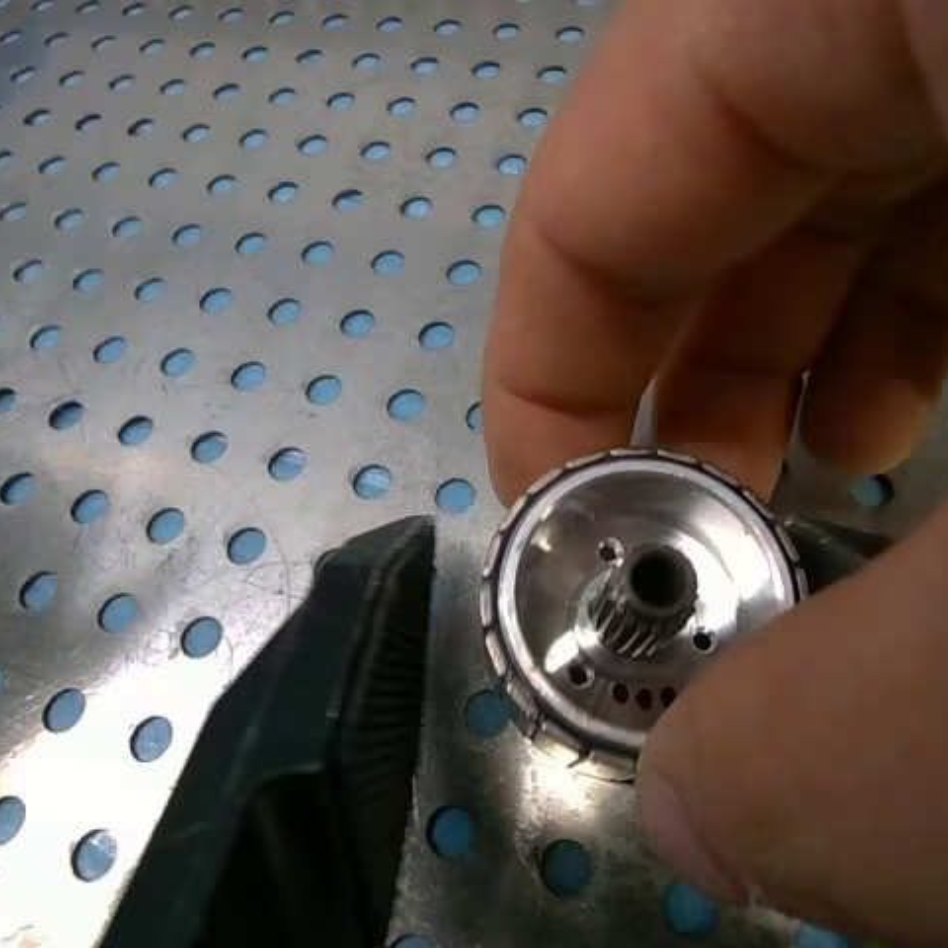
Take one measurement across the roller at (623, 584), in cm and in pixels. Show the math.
True size ≈ 3.8 cm
Opposite edges: (508, 693), (733, 482)
Size in the image = √((733 - 508)² + (693 - 482)²) = 308 px
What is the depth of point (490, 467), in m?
0.110
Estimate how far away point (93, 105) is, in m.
0.182
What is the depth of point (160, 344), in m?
0.140
